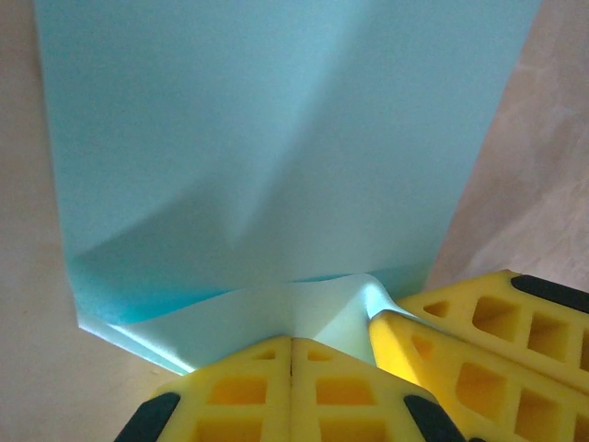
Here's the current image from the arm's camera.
Is it the spot at pixel (453,35) or the spot at pixel (78,189) that's closer to the camera? Tell me briefly.
The spot at pixel (78,189) is closest.
depth from camera for the spot at pixel (548,48)
[centimetres] Roughly is fine. Tell me briefly.
The depth is 11 cm.
The spot at pixel (336,389) is how far from the camera? [centimetres] Roughly is fine. Tell me briefly.
It's roughly 7 cm from the lens.
what's the real distance the spot at pixel (233,180) to the spot at pixel (473,179)
[centimetres] Roughly is fine. Tell me briefly.
Best guess: 8 cm.
Distance from the spot at pixel (463,231) to the spot at pixel (548,48)? [centimetres] Roughly is fine. Tell me briefly.
Just about 6 cm.
Camera-to-spot at pixel (463,231) range? [centimetres] Roughly is fine. Tell me briefly.
That's 12 cm.
